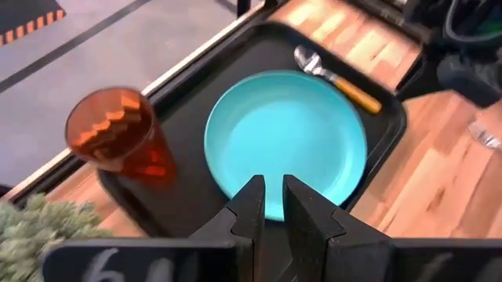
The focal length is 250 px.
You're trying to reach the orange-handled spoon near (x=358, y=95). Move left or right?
right

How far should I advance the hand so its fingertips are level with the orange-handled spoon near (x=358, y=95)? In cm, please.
37.9

